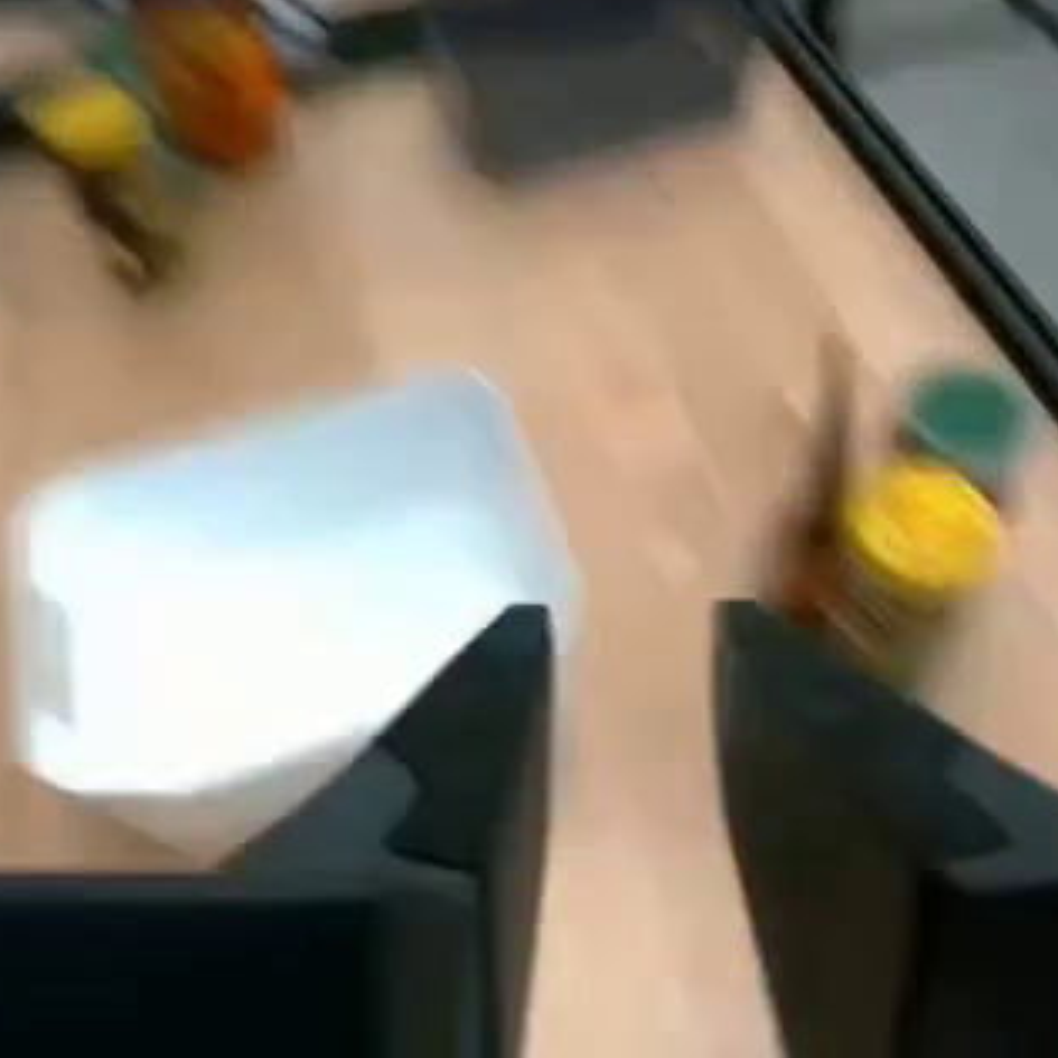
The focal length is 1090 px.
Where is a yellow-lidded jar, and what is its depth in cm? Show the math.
Position in the image: (921, 518)
Endpoints: (845, 519), (959, 602)
Size in pixels = √((959 - 845)² + (602 - 519)²) = 141 px
Actual size ≈ 4.6 cm
Depth = focal length · actual size / size in pixels = 1090 · 4.6 / 141 = 35.6 cm
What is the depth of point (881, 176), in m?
0.613
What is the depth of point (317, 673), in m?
0.455
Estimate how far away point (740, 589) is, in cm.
46.8
